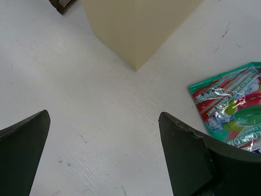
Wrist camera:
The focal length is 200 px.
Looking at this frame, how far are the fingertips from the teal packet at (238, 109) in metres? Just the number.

0.256

